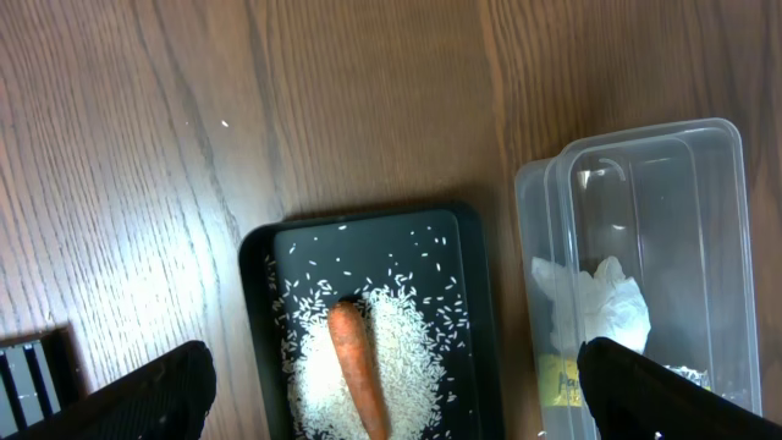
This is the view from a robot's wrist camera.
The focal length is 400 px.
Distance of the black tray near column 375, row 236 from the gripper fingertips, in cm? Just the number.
24.5

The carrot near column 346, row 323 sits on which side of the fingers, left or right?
left

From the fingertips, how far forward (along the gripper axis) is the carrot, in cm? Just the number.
17.9

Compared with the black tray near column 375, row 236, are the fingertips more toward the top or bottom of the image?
bottom

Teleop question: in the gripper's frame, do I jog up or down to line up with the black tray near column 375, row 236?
down

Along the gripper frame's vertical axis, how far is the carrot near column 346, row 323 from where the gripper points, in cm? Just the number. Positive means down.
14.1

